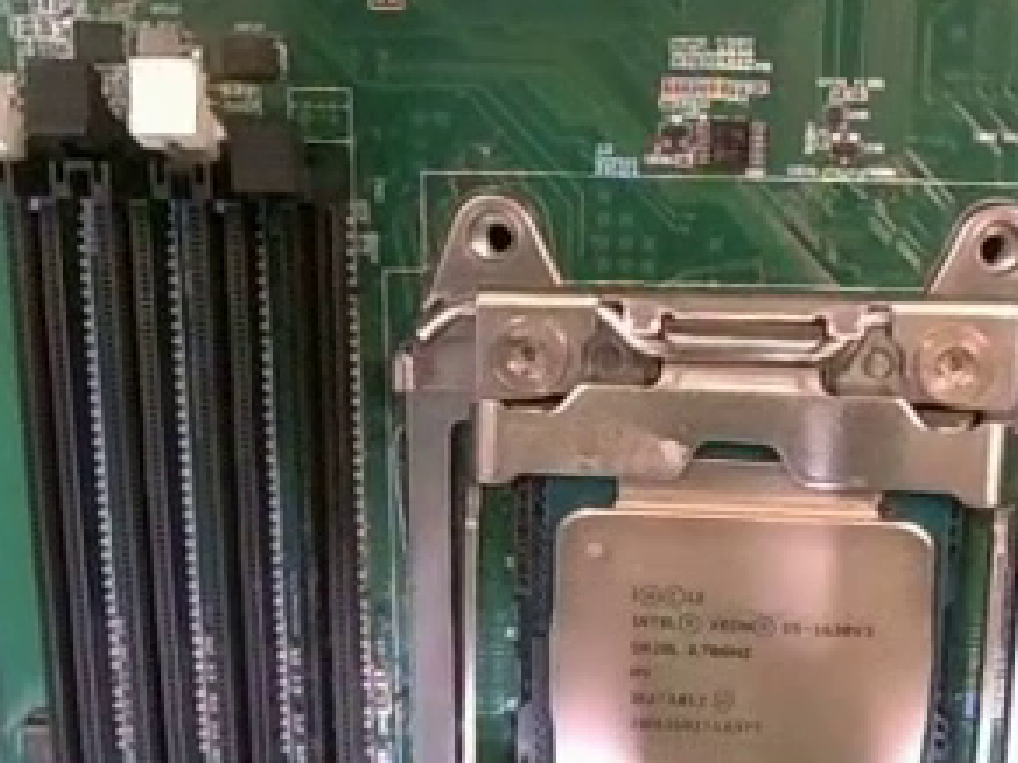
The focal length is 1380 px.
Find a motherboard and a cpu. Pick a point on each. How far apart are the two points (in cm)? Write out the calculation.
Motherboard: pixel (984, 5), depth ~ 14.7 cm
Cpu: pixel (736, 677), depth ~ 15.8 cm
Difference in the image plane ~ 7.8 cm
Depth difference = 15.8 - 14.7 = 1.1 cm
Total distance = sqrt(difference in the image plane**2 + depth difference**2) = sqrt(7.8**2 + 1.1**2) = 7.9 cm
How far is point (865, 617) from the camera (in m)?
0.156
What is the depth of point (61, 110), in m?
0.134
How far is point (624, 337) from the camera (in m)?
0.150
